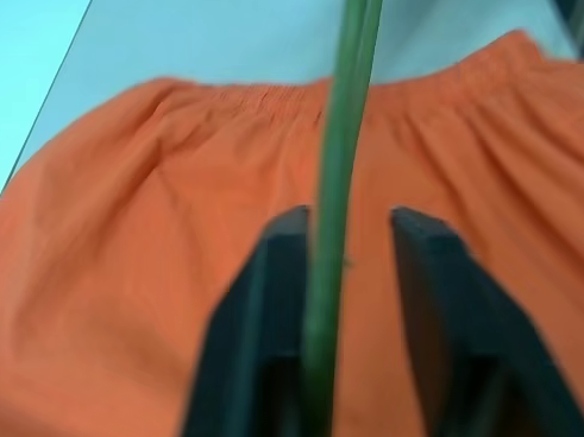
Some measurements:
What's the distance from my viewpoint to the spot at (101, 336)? approx. 0.237 m
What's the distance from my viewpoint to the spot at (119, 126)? approx. 0.294 m
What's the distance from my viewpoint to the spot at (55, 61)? approx. 0.407 m
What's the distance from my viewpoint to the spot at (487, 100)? approx. 0.251 m
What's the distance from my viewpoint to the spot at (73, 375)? approx. 0.230 m
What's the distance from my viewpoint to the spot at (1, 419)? approx. 0.226 m
